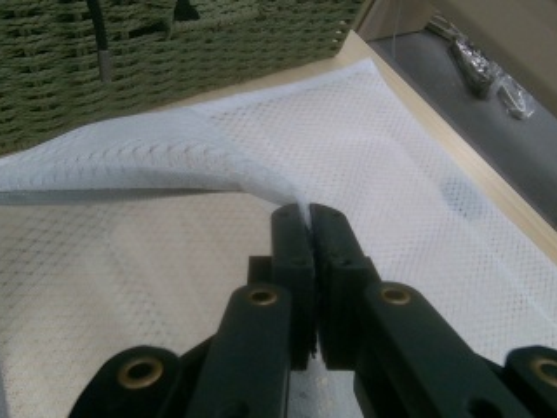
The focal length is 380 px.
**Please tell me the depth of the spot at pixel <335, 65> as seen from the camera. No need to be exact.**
41 cm.

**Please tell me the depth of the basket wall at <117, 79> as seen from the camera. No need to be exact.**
26 cm.

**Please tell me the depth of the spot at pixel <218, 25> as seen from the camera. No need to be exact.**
28 cm.

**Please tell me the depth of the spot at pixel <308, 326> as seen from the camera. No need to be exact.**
8 cm.

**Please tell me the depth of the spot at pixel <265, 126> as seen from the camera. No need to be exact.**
33 cm.

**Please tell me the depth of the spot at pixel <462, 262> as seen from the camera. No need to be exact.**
32 cm.

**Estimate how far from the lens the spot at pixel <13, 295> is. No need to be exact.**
20 cm.

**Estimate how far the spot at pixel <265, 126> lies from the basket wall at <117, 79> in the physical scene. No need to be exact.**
12 cm.

